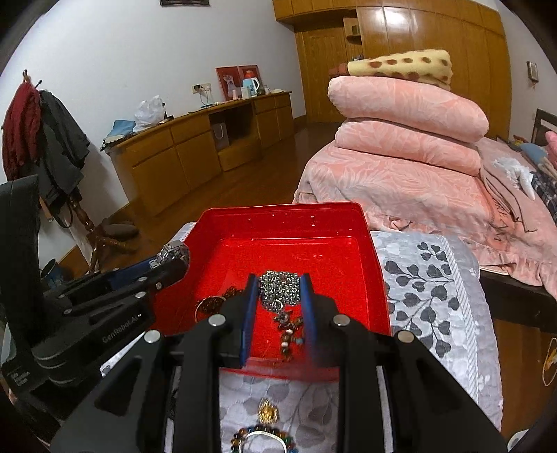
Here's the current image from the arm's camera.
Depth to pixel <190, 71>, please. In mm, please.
1624
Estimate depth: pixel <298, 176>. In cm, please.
170.2
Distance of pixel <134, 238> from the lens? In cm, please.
134.5
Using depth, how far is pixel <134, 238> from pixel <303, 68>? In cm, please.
372.1
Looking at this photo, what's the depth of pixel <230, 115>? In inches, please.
76.1
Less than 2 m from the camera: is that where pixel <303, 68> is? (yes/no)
No
